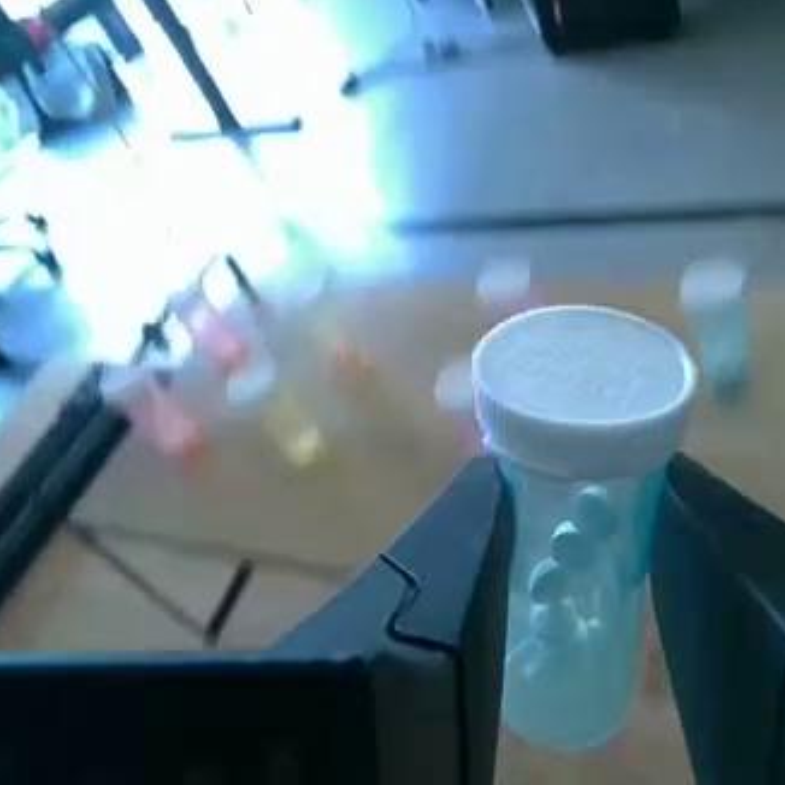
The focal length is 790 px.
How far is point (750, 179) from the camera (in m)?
2.071
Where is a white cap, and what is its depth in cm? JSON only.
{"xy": [579, 367], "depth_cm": 10.0}
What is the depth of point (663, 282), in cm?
43.2
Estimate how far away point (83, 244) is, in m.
2.957
